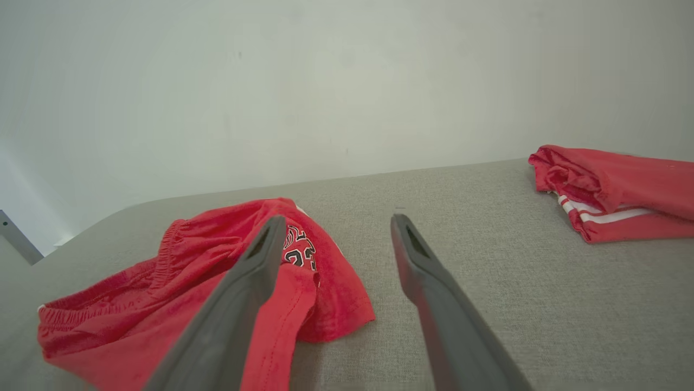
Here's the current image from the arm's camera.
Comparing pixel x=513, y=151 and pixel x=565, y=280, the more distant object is pixel x=513, y=151.
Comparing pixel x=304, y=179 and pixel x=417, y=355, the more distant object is pixel x=304, y=179.
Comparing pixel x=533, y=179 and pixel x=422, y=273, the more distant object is pixel x=533, y=179.
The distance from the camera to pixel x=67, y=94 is 68.9 cm.
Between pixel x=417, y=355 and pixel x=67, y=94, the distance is 105.3 cm.
